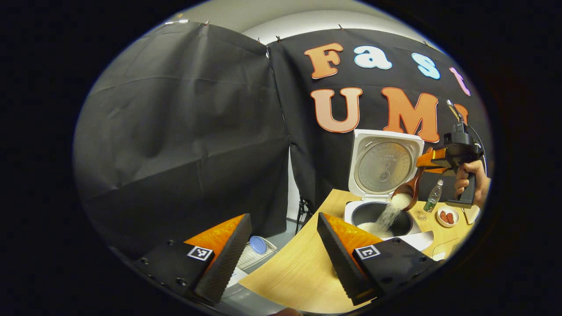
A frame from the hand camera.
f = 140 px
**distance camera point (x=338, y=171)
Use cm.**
Roughly 92.9 cm.

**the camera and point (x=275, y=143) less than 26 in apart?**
No

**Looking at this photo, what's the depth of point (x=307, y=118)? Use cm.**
98.9 cm, roughly.

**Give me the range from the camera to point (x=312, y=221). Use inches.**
Estimated at 21.3 in.

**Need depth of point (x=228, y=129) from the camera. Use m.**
Estimated at 0.628 m.

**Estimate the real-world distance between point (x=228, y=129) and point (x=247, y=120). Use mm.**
~153 mm

